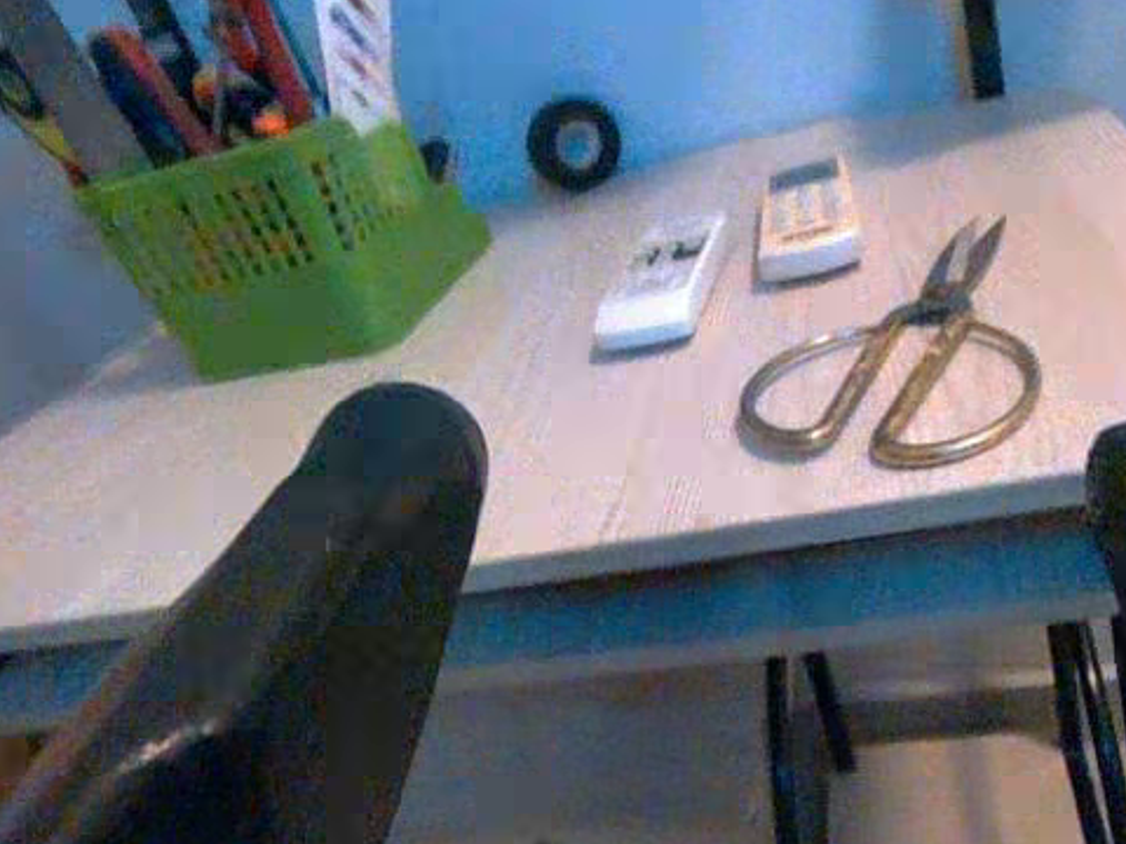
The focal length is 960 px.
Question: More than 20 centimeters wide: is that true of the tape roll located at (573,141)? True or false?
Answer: false

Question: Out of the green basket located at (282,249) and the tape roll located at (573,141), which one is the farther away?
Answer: tape roll

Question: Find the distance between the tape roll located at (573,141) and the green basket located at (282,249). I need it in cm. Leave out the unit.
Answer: 25.3

